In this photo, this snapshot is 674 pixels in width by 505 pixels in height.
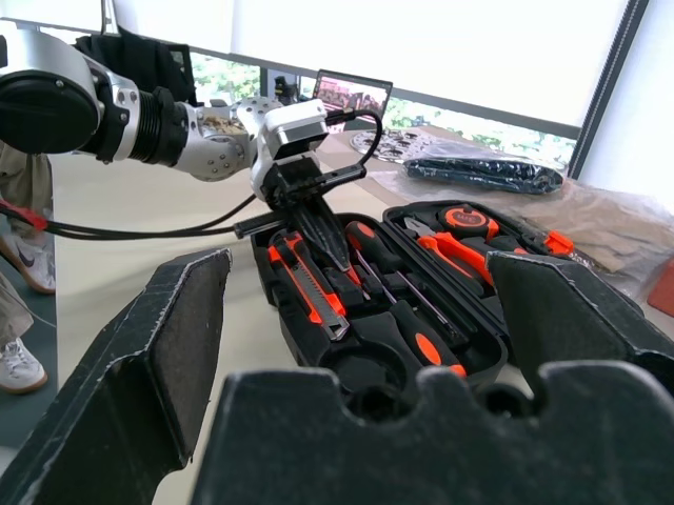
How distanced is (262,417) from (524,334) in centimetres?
6.0

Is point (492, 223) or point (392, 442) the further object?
point (492, 223)

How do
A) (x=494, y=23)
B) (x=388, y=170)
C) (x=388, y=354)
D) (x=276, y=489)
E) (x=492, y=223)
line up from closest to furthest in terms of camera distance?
(x=276, y=489)
(x=388, y=354)
(x=492, y=223)
(x=388, y=170)
(x=494, y=23)

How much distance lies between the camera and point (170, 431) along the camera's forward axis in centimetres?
6.6

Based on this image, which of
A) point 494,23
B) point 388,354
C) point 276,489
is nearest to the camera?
point 276,489

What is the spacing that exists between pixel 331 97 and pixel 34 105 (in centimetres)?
91.4

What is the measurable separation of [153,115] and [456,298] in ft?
0.93

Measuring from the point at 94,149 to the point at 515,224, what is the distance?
0.41m

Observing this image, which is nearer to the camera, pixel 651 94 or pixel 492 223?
pixel 492 223

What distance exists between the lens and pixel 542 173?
0.56 metres

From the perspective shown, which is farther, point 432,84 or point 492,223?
point 432,84

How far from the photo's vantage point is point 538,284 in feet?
0.26

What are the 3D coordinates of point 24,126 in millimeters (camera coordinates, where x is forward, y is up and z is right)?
(267, 78, -196)

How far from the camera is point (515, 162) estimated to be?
0.57m

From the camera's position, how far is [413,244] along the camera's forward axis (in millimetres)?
403

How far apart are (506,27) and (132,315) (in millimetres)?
1060

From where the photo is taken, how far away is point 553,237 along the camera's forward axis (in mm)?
428

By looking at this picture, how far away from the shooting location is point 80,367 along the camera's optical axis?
2.31 inches

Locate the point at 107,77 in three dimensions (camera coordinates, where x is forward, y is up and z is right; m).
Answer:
(0.306, 0.126, -0.163)

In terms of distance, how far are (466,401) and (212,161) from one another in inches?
14.06

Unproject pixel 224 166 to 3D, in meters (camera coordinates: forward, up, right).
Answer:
(0.381, 0.075, -0.095)

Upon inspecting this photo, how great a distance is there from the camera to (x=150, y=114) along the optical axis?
1.073ft

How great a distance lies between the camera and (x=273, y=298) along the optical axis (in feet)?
1.17
